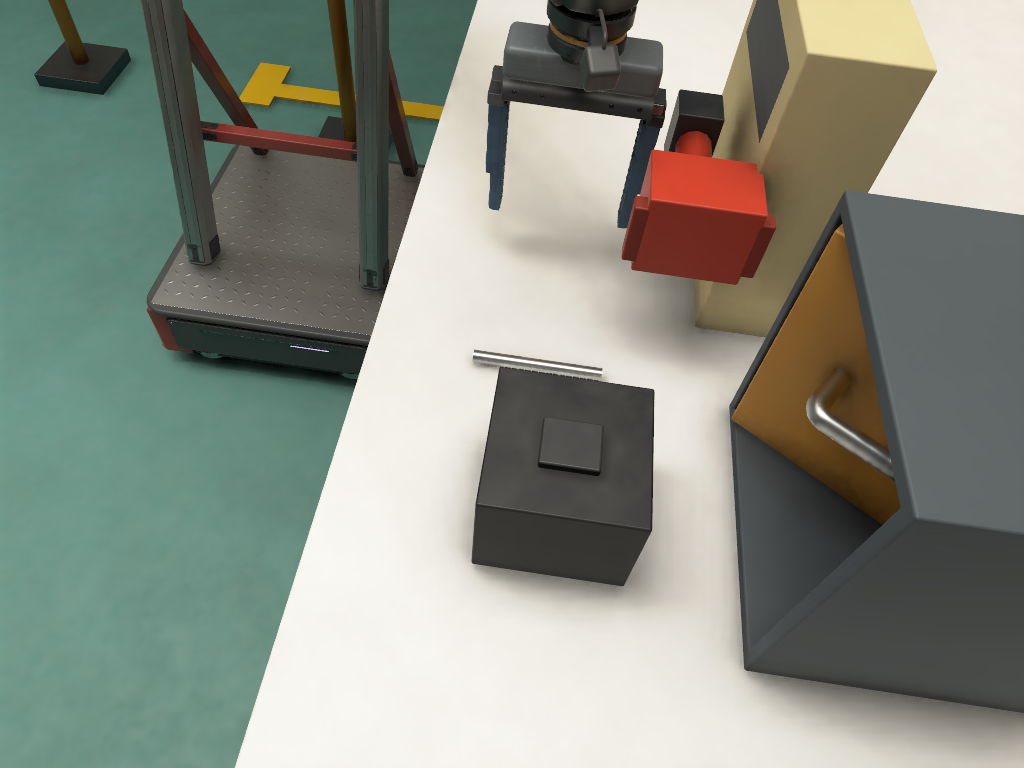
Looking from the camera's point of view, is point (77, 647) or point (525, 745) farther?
point (77, 647)

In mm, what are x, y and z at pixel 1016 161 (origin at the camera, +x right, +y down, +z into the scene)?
(644, -284, 955)

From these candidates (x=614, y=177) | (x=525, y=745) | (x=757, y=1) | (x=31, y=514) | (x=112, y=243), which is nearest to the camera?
(x=525, y=745)

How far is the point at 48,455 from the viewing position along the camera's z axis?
155.1 centimetres

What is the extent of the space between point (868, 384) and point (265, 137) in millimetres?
1317

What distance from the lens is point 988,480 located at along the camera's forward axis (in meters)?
0.363

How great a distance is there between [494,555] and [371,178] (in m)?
1.077

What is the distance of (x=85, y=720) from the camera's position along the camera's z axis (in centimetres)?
126.3

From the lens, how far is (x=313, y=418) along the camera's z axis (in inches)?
65.00

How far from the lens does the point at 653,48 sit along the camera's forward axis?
0.614 metres

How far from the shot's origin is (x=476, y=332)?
721 millimetres

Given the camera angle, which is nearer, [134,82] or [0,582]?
[0,582]

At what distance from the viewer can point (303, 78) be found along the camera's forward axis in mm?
2412

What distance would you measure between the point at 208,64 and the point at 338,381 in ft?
2.311

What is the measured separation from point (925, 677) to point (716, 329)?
35.3cm

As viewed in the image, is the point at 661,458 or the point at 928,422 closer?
the point at 928,422

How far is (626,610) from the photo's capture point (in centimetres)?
56.9

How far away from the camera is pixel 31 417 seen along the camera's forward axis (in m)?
1.601

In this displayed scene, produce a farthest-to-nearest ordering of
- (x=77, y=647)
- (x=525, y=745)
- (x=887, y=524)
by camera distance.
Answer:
1. (x=77, y=647)
2. (x=525, y=745)
3. (x=887, y=524)

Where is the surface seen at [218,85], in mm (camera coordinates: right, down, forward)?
(-618, -629, 1576)

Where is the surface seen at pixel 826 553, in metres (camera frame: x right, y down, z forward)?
(0.250, 0.135, 0.596)

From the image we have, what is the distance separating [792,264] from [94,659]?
132.5 cm

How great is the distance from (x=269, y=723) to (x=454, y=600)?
0.149 m
